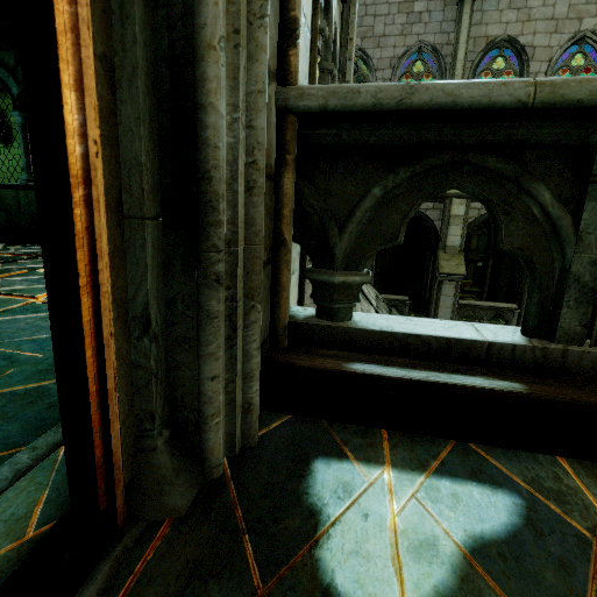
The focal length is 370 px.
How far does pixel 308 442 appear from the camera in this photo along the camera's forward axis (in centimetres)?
138

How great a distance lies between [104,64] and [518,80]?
1277mm

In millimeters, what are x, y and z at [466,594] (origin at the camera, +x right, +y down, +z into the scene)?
(377, 671, 891)

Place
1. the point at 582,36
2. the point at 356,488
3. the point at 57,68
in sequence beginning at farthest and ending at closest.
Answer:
the point at 582,36 → the point at 356,488 → the point at 57,68

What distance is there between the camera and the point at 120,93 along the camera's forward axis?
2.65 feet

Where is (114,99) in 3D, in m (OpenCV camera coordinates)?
(-0.42, -0.45, 0.80)

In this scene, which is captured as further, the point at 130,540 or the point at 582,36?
the point at 582,36

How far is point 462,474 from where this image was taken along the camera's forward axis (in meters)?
1.28

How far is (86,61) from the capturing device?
0.68 meters

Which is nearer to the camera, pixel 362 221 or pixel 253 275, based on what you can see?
pixel 253 275

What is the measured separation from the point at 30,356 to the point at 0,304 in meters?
1.51

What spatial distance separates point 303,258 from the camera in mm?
2071

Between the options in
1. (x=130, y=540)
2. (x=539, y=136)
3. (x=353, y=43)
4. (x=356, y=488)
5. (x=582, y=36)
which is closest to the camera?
(x=130, y=540)

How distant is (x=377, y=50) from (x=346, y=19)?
13251 millimetres

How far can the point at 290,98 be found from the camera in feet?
4.53

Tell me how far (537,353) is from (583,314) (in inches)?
8.9

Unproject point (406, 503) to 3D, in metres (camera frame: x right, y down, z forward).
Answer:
(0.31, 0.60, 1.14)

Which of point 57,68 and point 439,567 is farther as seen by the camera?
point 439,567

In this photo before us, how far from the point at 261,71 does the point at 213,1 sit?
0.72 feet

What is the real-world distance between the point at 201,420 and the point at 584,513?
45.4 inches

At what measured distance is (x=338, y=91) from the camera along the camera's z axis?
53.3 inches

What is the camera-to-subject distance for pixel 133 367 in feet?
3.20

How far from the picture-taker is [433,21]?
1556 centimetres
